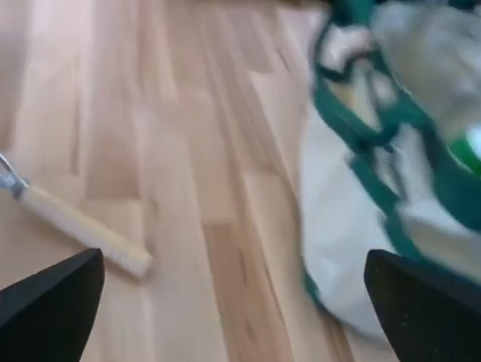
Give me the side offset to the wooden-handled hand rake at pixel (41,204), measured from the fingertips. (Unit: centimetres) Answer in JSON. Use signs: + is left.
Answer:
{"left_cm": 11.4}
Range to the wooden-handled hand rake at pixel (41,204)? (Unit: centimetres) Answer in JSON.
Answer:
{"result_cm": 23.6}
